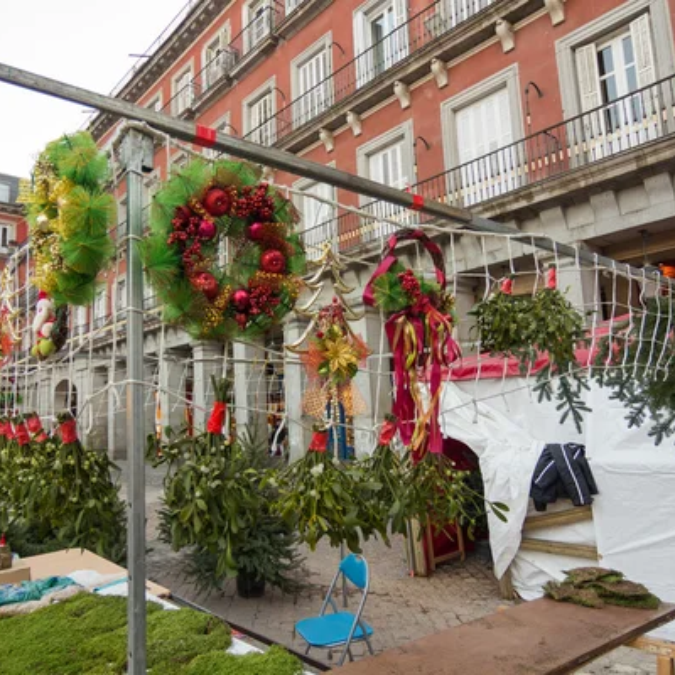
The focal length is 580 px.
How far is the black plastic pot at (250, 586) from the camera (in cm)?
658.2
